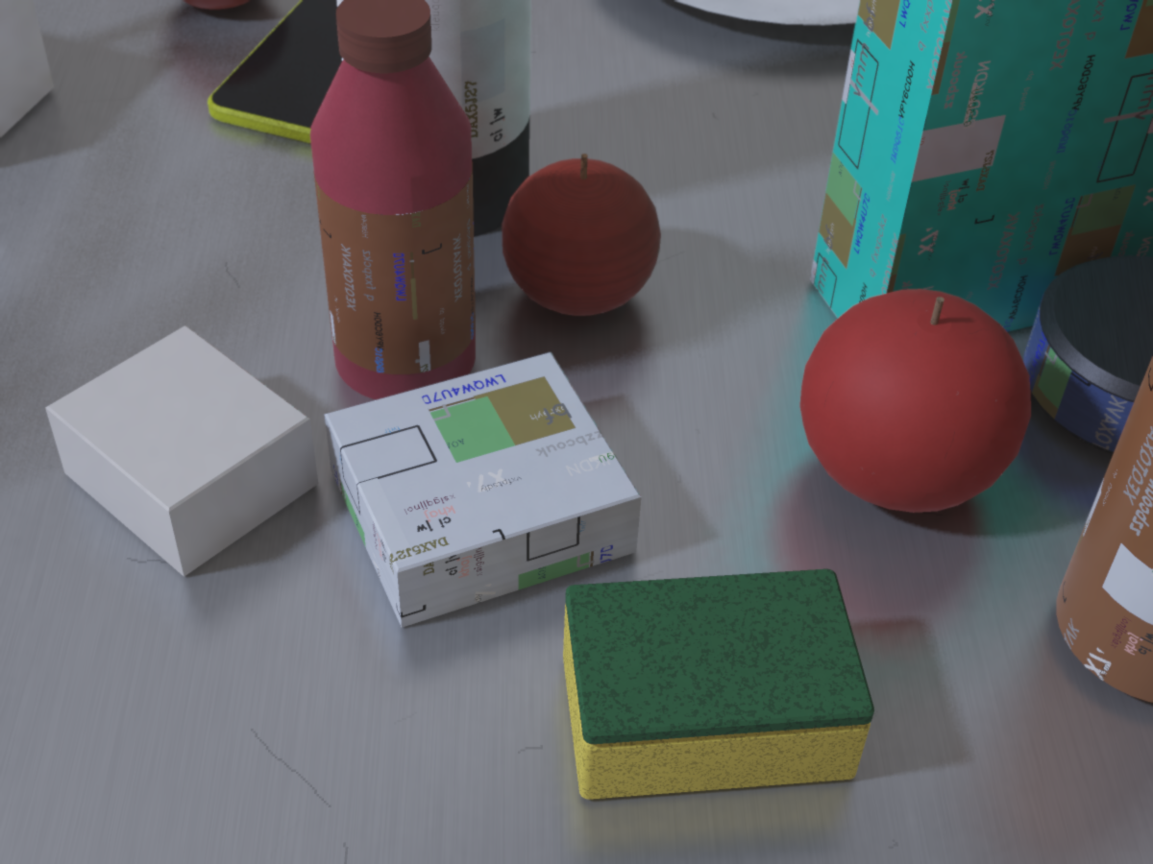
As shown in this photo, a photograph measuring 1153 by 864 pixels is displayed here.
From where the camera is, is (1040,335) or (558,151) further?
(558,151)

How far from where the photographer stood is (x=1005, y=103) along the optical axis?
0.534 metres

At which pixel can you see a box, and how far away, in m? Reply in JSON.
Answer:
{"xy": [184, 447], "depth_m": 0.518}

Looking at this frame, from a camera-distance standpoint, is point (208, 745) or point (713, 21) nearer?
point (208, 745)

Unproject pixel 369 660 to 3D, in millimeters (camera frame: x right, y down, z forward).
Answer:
(-67, 73, 502)

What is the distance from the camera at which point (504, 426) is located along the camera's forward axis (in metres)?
0.536

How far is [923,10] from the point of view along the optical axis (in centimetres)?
51.2

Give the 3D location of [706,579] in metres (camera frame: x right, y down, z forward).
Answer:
(0.040, 0.046, 0.483)

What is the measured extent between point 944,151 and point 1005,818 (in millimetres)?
225

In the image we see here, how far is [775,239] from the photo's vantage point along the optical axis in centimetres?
66.1

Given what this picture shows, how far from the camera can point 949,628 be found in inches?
20.42

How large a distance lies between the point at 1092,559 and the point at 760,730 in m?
0.122

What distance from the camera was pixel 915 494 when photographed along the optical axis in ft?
1.708

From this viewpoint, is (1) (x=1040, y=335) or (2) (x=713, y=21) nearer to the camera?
(1) (x=1040, y=335)

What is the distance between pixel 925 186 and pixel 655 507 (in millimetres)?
148

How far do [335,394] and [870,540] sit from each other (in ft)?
0.671

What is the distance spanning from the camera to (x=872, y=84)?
0.555 m

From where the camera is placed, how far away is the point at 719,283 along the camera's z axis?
2.098ft
